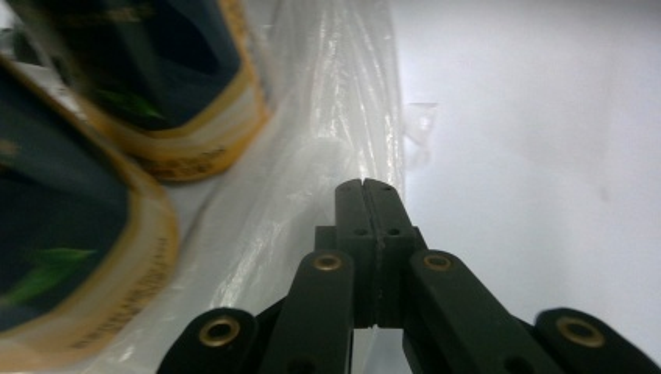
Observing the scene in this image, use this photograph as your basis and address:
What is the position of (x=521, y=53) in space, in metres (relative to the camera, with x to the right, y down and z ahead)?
(0.093, -0.065, 0.163)

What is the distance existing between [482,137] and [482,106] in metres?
0.017

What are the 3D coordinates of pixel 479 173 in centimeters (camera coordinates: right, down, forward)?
(5.8, -0.5, 13.1)

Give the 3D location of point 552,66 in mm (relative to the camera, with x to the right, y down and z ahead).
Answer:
(106, -58, 160)

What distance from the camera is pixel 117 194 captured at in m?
0.079

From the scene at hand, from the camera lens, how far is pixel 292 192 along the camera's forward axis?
109 millimetres

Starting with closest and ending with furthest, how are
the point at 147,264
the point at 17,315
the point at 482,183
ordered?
the point at 17,315, the point at 147,264, the point at 482,183

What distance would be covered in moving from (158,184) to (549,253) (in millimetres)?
135

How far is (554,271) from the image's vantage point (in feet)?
0.372

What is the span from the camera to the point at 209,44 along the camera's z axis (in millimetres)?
85

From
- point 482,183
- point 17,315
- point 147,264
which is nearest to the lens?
point 17,315

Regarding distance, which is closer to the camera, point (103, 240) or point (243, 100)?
point (103, 240)

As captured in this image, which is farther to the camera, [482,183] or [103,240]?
[482,183]

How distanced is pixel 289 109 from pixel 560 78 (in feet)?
0.415

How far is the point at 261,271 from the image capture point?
0.095 metres

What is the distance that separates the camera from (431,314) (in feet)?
0.199

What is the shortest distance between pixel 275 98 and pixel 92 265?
91 millimetres

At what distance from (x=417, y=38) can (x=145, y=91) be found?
0.131 metres

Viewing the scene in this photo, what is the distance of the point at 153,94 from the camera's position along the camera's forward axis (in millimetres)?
85

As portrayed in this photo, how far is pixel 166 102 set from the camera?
8.8 cm

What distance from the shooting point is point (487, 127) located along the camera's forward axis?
14.1 centimetres

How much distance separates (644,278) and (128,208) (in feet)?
0.522

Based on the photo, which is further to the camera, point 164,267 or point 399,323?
point 164,267
